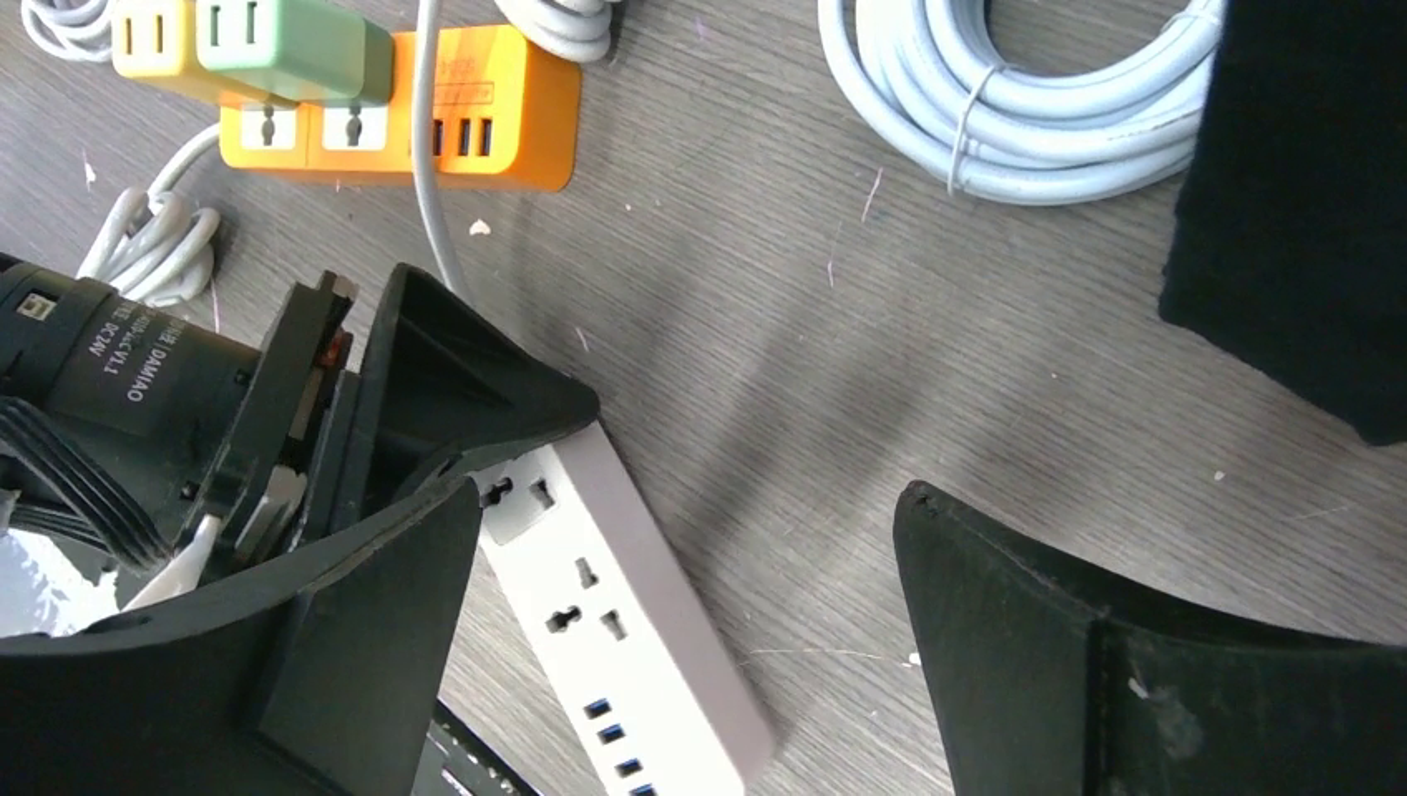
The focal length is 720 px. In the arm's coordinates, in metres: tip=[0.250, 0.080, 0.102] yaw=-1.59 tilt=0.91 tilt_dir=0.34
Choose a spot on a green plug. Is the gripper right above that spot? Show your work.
Green plug: pixel (301, 48)
Where the gripper would land: (800, 450)
Gap right in the picture ≈ -0.142 m
Gap up in the picture ≈ 0.127 m
Picture right, in the arm's axes = (cos(yaw), sin(yaw)) = (cos(-1.59), sin(-1.59)) = (-0.019, -1.000)
Picture up, in the arm's axes = (-sin(yaw), cos(yaw)) = (1.000, -0.019)
Move = gap right × picture right + gap up × picture up = -0.142 × (-0.019, -1.000) + 0.127 × (1.000, -0.019) = (0.130, 0.140) m
Goal = tip + move = (0.250, 0.080) + (0.130, 0.140) = (0.380, 0.220) m
Distance to move = √(0.130² + 0.140²) = 0.191 m
Lined up (within 0.02 m)? 0.191 ≥ 0.02, so no
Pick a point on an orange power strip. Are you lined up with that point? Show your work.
Orange power strip: pixel (505, 83)
Where the gripper would land: (800, 450)
Gap right in the picture ≈ -0.091 m
Gap up in the picture ≈ 0.121 m
Picture right, in the arm's axes = (cos(yaw), sin(yaw)) = (cos(-1.59), sin(-1.59)) = (-0.019, -1.000)
Picture up, in the arm's axes = (-sin(yaw), cos(yaw)) = (1.000, -0.019)
Move = gap right × picture right + gap up × picture up = -0.091 × (-0.019, -1.000) + 0.121 × (1.000, -0.019) = (0.123, 0.089) m
Goal = tip + move = (0.250, 0.080) + (0.123, 0.089) = (0.373, 0.169) m
Distance to move = √(0.123² + 0.089²) = 0.152 m
Lined up (within 0.02 m)? 0.152 ≥ 0.02, so no
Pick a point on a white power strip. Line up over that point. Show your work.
White power strip: pixel (652, 689)
Where the gripper would land: (800, 450)
Gap right in the picture ≈ -0.041 m
Gap up in the picture ≈ -0.076 m
Picture right, in the arm's axes = (cos(yaw), sin(yaw)) = (cos(-1.59), sin(-1.59)) = (-0.019, -1.000)
Picture up, in the arm's axes = (-sin(yaw), cos(yaw)) = (1.000, -0.019)
Move = gap right × picture right + gap up × picture up = -0.041 × (-0.019, -1.000) + (-0.076) × (1.000, -0.019) = (-0.075, 0.042) m
Goal = tip + move = (0.250, 0.080) + (-0.075, 0.042) = (0.175, 0.122) m
Distance to move = √((-0.075)² + 0.042²) = 0.086 m
Lined up to begin with (within 0.02 m)? 0.086 ≥ 0.02, so no
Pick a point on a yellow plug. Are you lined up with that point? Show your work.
Yellow plug: pixel (138, 53)
Where the gripper would land: (800, 450)
Gap right in the picture ≈ -0.213 m
Gap up in the picture ≈ 0.135 m
Picture right, in the arm's axes = (cos(yaw), sin(yaw)) = (cos(-1.59), sin(-1.59)) = (-0.019, -1.000)
Picture up, in the arm's axes = (-sin(yaw), cos(yaw)) = (1.000, -0.019)
Move = gap right × picture right + gap up × picture up = -0.213 × (-0.019, -1.000) + 0.135 × (1.000, -0.019) = (0.139, 0.210) m
Goal = tip + move = (0.250, 0.080) + (0.139, 0.210) = (0.389, 0.290) m
Distance to move = √(0.139² + 0.210²) = 0.252 m
Lined up (within 0.02 m)? 0.252 ≥ 0.02, so no
